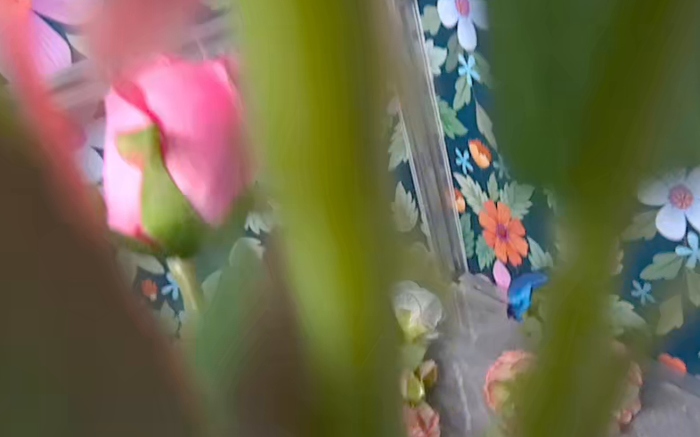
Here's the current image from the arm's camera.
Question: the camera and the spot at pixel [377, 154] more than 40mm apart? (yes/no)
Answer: yes

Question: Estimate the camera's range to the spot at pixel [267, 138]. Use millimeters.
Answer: approximately 68mm

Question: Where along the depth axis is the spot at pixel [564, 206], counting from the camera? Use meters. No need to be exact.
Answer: approximately 0.10m

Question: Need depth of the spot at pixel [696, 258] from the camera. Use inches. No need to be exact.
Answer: approximately 21in

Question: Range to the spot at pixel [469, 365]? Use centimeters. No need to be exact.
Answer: approximately 68cm

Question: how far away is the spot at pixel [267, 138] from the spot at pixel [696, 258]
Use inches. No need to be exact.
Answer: approximately 22in

